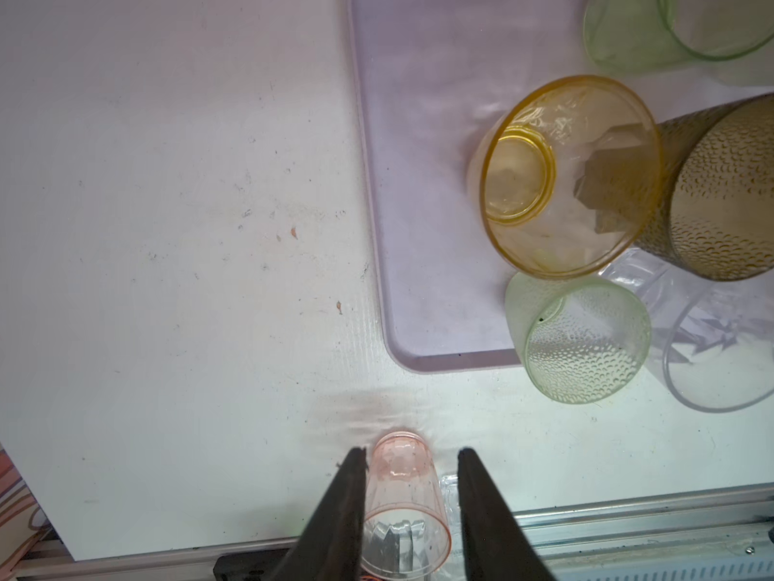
Getting the TCP in line with the pink dimpled translucent tumbler at column 407, row 535 takes 0.00 metres left and 0.19 metres down.
Distance from the fingertips to the tray at column 449, row 61: 0.22 metres.
For the fingertips to be even with the pink dimpled translucent tumbler at column 407, row 535, the arm must advance 0.08 metres.
